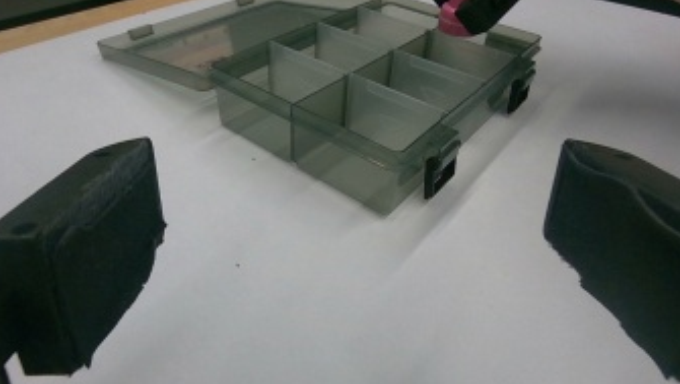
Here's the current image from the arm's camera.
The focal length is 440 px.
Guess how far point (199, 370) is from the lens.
about 15.9 centimeters
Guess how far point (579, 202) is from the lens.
about 8.6 centimeters
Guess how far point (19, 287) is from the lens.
about 5.9 centimeters
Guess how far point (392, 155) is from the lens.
about 19.8 centimeters
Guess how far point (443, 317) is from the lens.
about 18.4 centimeters
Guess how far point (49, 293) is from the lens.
about 6.0 centimeters
